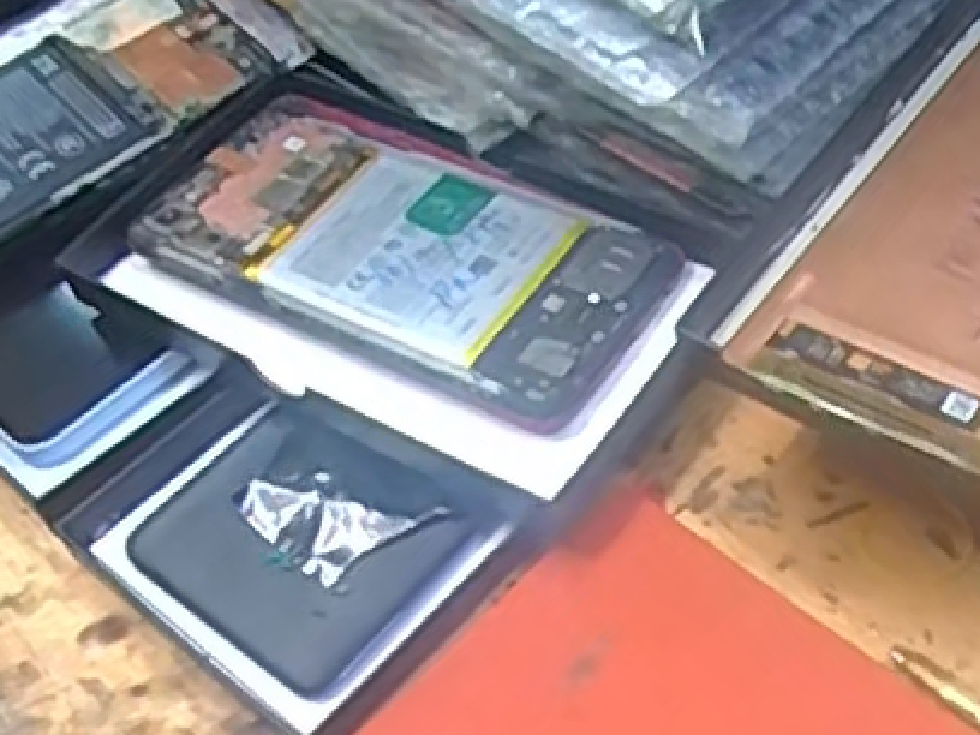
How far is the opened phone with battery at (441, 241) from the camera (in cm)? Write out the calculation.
Edge pixels: (198, 161), (629, 349)
Physical span ≈ 13.8 cm
Span in the image = sqrt((629 - 198)^2 + (349 - 161)^2) = 470 px
Focal length ≈ 1340 px
Distance from the camera = focal length * physical span / span in the image = 1340 * 13.8 / 470 = 39.3 cm
